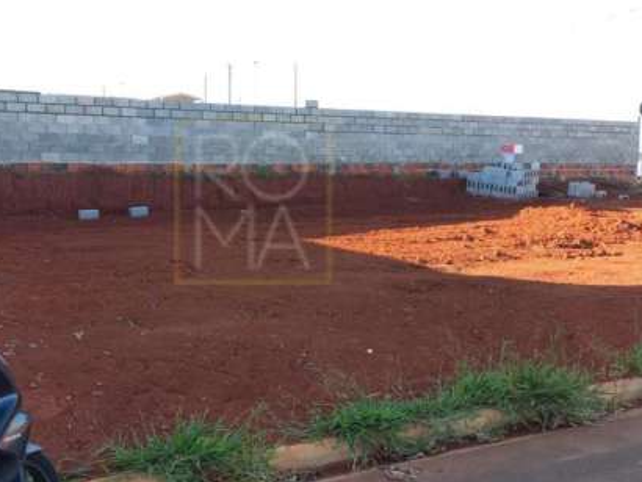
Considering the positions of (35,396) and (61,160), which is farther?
(61,160)

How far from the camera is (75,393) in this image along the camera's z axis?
4413mm

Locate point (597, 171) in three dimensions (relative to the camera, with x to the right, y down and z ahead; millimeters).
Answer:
(7290, -1858, 21455)

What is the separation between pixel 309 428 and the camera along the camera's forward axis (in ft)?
14.5

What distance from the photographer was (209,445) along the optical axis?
3924mm

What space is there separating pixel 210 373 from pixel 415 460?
1.36 m

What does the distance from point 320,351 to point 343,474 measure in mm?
1375

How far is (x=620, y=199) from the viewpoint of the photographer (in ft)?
62.7

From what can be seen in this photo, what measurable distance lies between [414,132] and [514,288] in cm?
1015

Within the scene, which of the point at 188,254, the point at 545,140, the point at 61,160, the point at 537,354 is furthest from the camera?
the point at 545,140

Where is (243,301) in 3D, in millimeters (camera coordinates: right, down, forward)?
(-656, 507, 6668)

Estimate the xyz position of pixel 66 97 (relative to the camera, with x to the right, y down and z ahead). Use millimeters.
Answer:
(-4212, -2371, 12779)

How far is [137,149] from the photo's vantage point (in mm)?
13700

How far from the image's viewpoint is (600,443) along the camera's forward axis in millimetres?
4723

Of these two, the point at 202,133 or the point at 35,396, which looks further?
the point at 202,133

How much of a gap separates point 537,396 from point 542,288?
2.91m

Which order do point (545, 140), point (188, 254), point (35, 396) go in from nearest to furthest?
point (35, 396)
point (188, 254)
point (545, 140)

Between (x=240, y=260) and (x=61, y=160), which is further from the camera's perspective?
(x=61, y=160)

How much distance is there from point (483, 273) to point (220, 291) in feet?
10.4

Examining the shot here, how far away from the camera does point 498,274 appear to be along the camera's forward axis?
8.63 meters

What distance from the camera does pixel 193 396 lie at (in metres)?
4.62

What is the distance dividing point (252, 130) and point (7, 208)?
16.6ft

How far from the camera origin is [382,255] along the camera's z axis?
9762 millimetres
